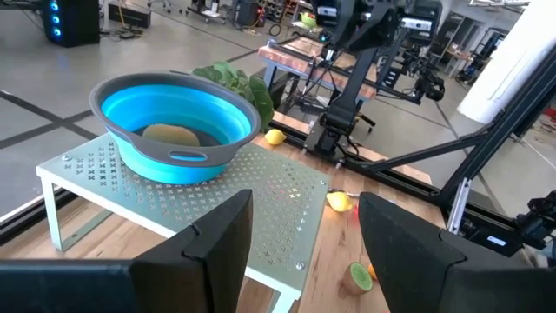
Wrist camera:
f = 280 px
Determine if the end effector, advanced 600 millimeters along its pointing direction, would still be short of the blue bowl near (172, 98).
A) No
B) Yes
A
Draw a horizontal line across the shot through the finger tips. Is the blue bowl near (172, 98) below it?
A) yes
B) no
B
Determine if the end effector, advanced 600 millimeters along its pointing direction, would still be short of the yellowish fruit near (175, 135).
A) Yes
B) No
B
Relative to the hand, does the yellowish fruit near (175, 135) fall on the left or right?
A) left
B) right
A
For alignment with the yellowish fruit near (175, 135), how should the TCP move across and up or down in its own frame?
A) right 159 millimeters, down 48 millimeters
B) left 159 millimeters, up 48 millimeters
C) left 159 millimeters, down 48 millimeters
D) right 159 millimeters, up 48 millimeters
C
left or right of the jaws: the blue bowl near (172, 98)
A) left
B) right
A
